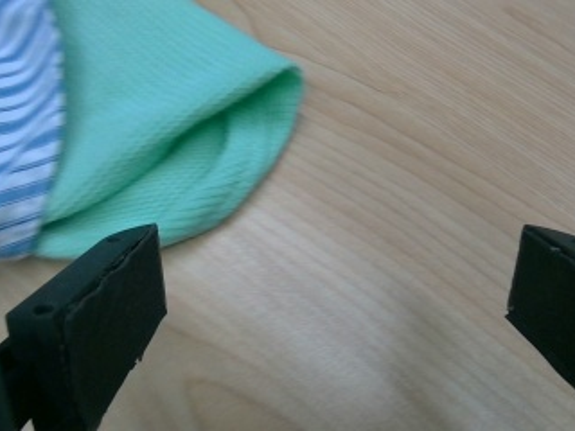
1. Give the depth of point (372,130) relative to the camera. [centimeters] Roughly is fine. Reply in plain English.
The camera sees point (372,130) at a depth of 16 cm.
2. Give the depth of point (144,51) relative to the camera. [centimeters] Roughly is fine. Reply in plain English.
The camera sees point (144,51) at a depth of 15 cm.
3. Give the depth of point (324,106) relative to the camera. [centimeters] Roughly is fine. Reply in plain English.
The camera sees point (324,106) at a depth of 16 cm.
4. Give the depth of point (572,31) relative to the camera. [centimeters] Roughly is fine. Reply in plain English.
The camera sees point (572,31) at a depth of 19 cm.
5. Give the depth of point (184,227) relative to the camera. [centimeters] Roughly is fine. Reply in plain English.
The camera sees point (184,227) at a depth of 13 cm.
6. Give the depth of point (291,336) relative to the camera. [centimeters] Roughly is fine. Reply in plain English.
The camera sees point (291,336) at a depth of 12 cm.
